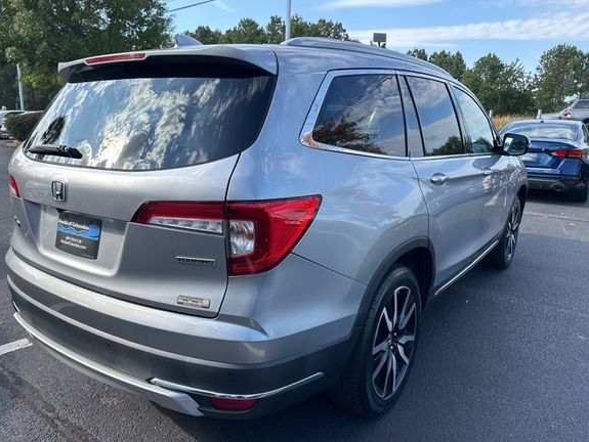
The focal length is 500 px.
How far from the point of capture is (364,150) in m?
2.51

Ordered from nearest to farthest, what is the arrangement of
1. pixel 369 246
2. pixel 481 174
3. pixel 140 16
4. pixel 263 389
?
1. pixel 263 389
2. pixel 369 246
3. pixel 481 174
4. pixel 140 16

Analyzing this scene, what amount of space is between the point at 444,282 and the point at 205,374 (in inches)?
83.2

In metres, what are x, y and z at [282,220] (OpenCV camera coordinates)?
(-0.05, 0.00, 1.96)

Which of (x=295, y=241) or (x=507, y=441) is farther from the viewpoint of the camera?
(x=507, y=441)

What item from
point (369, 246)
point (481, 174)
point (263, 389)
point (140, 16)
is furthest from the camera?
point (140, 16)

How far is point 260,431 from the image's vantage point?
2653 millimetres

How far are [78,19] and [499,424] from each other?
16.6 metres

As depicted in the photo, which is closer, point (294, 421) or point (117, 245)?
point (117, 245)

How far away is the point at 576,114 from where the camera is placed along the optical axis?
23868 mm

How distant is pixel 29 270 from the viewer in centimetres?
258

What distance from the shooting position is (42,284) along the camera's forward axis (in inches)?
96.3

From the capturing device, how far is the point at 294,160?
2.07m

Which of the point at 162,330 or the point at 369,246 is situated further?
the point at 369,246

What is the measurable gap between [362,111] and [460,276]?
1905 millimetres

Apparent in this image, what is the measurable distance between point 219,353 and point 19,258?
58.1 inches

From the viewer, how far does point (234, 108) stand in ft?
6.83

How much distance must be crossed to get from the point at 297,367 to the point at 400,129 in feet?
5.08

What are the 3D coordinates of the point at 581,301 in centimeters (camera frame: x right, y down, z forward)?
(264, 74, 464)

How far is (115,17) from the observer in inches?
640

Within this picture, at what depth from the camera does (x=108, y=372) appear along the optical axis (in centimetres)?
221

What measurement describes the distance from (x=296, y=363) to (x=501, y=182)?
129 inches

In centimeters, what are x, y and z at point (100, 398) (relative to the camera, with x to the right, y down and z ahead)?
(-112, 103, 287)
